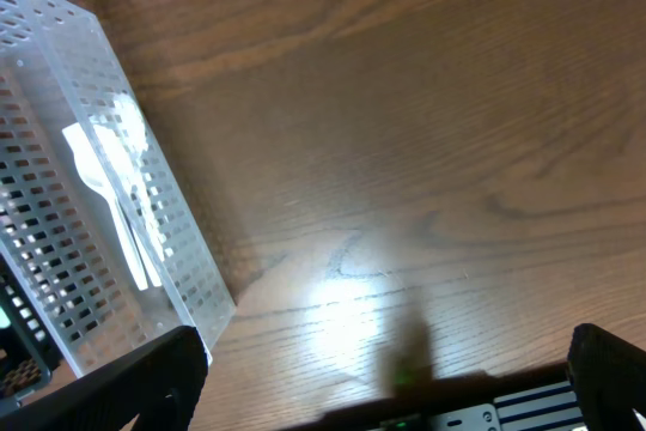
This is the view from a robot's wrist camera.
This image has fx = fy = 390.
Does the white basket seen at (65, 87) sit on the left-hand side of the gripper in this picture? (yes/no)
Yes
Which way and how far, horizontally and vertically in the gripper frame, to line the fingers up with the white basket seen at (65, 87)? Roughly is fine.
Left 23cm, then up 4cm
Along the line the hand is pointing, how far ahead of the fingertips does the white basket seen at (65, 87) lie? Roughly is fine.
22cm
